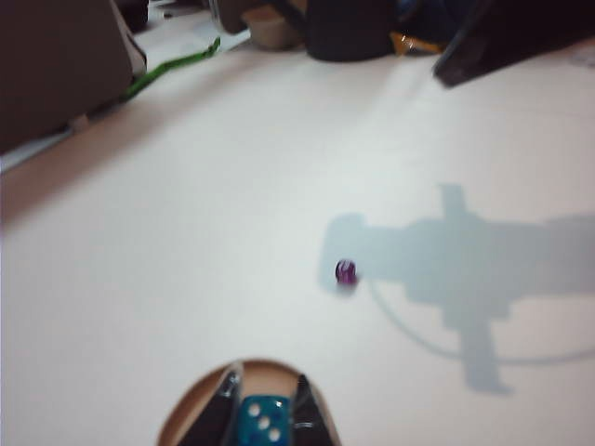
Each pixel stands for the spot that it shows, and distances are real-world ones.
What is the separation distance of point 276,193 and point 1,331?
9.00 inches

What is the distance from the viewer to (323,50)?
642mm

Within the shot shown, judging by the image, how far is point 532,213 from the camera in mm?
329

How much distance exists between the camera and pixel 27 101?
454 millimetres

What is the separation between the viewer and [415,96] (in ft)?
1.69

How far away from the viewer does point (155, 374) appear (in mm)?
250

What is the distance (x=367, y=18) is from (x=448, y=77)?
47.6 cm

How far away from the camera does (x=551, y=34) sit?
159mm

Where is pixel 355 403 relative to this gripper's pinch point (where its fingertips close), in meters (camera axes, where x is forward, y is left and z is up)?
(0.129, -0.036, -0.057)

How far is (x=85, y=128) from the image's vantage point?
0.53 m

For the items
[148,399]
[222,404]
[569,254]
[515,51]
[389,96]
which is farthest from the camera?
[389,96]

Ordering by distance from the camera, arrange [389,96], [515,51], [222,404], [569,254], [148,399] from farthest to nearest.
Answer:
[389,96] > [569,254] > [148,399] > [515,51] > [222,404]

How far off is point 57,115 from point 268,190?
287mm

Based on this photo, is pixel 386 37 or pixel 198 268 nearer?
pixel 198 268

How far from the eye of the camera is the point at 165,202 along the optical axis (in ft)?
1.28

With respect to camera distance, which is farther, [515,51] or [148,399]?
[148,399]

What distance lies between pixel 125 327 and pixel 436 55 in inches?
21.68

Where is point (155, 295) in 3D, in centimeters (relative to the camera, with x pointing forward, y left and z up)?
(29.9, 10.6, -5.1)

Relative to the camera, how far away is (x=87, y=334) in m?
0.28

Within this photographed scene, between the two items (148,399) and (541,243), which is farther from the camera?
(541,243)

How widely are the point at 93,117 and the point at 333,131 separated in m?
0.33

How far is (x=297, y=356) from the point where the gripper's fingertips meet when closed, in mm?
161

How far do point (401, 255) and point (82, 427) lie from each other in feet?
0.73

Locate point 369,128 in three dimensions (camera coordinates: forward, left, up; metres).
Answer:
(0.465, -0.071, 0.105)

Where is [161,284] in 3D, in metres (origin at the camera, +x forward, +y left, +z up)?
(0.308, 0.105, -0.044)

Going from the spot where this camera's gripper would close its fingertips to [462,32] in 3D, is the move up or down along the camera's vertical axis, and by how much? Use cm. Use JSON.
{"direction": "up", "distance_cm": 11.8}

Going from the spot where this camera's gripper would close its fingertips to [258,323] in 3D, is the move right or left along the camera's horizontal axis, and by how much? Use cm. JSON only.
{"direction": "left", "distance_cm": 2.1}
